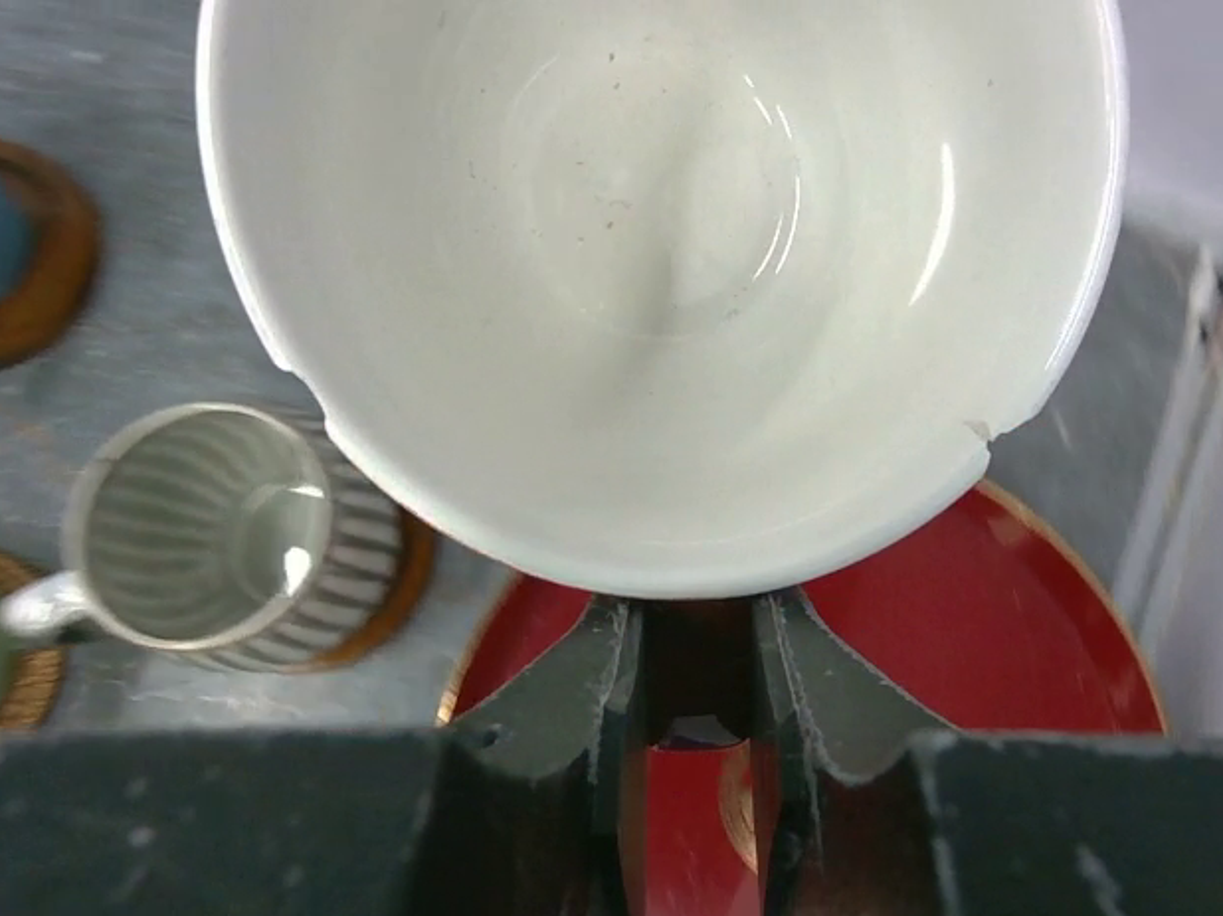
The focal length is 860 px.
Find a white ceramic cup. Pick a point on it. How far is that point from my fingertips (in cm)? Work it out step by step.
Where the fingertips would meet: at (704, 574), depth ≈ 15.0 cm
White ceramic cup: at (667, 252), depth ≈ 15.3 cm
Forward = object depth − fingertip depth = 15.3 − 15.0 = 0.3 cm
Right of the fingertips ≈ -0.7 cm
Down from the fingertips ≈ -5.7 cm
Total distance = √(forward² + right² + down²) = √(0.3² + (-0.7)² + (-5.7)²) = 5.8 cm
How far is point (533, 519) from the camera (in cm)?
11.4
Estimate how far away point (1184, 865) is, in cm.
3.1
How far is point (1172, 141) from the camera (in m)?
0.39
